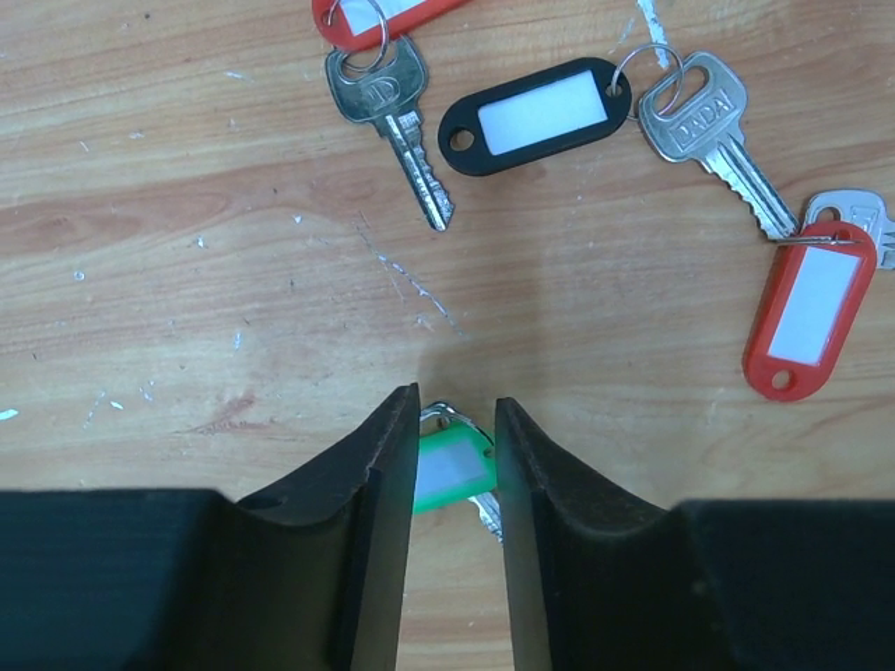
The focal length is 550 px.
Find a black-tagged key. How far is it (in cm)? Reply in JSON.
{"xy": [554, 111], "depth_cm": 13.4}
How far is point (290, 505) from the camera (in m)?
0.07
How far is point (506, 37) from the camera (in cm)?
13.7
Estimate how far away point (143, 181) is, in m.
0.15
